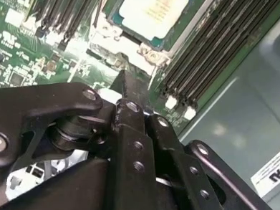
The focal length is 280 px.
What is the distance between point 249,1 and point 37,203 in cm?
22.4

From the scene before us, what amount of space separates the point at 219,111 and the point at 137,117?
0.485ft

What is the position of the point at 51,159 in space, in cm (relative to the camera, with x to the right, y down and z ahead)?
(-3.4, 2.1, 10.7)

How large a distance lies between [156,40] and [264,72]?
0.087 meters

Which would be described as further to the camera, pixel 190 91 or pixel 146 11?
pixel 190 91

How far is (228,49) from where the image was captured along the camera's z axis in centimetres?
24.7

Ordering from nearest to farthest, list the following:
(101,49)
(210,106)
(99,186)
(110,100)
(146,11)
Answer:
(99,186) < (110,100) < (146,11) < (101,49) < (210,106)

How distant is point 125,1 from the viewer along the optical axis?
220 millimetres

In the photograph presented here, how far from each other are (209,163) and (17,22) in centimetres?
20.1

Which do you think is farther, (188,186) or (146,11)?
(146,11)

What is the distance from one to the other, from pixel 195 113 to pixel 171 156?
0.522ft

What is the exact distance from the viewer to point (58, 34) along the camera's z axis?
0.228m

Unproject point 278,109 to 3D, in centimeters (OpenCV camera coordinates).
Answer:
(8.9, 0.3, 19.2)

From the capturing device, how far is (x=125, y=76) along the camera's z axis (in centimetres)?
16.3

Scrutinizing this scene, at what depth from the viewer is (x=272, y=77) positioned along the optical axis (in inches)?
8.39

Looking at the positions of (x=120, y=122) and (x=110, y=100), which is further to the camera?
(x=110, y=100)

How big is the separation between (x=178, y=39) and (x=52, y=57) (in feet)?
0.368

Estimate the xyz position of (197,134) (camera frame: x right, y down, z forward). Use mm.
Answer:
(52, 27, 267)

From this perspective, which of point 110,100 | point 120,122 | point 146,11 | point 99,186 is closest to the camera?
point 99,186

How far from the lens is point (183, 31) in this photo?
240 millimetres

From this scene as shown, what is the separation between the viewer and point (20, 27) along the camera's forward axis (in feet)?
0.778

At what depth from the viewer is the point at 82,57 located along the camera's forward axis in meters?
0.251

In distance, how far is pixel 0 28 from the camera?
23.7cm
